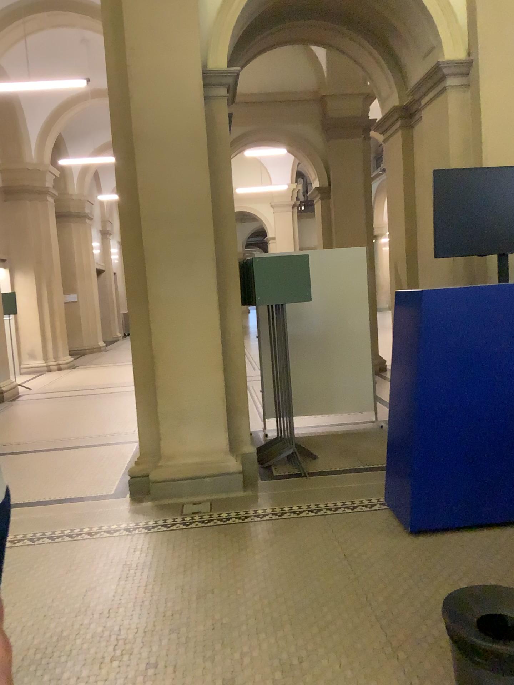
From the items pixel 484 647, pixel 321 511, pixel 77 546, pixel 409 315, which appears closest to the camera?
pixel 484 647

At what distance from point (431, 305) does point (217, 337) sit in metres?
1.75

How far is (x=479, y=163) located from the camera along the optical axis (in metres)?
4.35

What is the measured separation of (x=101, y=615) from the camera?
2.74m

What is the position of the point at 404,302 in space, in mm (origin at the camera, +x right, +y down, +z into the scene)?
(852, -222, 3316)

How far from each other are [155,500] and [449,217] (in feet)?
9.22

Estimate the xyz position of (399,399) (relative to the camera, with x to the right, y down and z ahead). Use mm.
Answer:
(866, 358, 3500)

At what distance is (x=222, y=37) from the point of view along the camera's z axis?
4258 millimetres

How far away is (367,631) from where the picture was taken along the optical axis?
2.48 meters

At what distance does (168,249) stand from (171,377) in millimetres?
972

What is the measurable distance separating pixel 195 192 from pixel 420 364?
2.10 m

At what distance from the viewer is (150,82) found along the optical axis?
4.15 meters

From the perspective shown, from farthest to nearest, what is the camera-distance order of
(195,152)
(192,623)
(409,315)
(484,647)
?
(195,152)
(409,315)
(192,623)
(484,647)

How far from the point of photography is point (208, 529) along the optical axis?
367cm

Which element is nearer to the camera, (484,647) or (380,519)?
(484,647)

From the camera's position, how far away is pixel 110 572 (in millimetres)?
3166

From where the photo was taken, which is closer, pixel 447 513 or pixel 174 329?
pixel 447 513

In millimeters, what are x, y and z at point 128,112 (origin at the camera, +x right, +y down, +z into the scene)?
(-943, -1662, 4145)

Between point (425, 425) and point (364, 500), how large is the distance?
0.93m

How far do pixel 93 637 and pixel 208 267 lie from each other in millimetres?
2646

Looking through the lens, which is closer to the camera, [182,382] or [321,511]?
[321,511]

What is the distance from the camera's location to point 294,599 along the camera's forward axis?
2775 mm

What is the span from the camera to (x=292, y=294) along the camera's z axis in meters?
4.79
